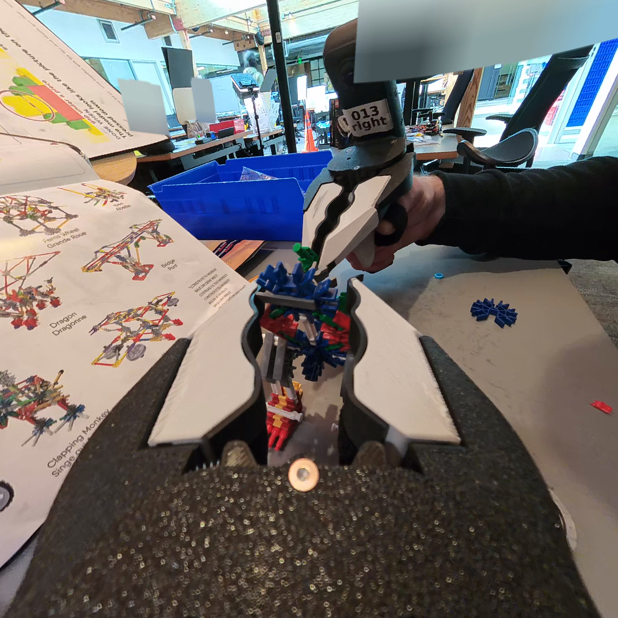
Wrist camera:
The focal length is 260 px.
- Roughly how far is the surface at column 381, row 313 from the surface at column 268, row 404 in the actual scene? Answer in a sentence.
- The vector from the surface at column 381, row 313 to the surface at column 268, row 404 has a length of 0.12 m.
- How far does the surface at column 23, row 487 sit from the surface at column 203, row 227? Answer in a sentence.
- The direct distance between the surface at column 203, row 227 and the surface at column 23, row 487 works out to 0.45 m.
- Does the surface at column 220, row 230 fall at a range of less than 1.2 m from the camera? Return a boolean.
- true
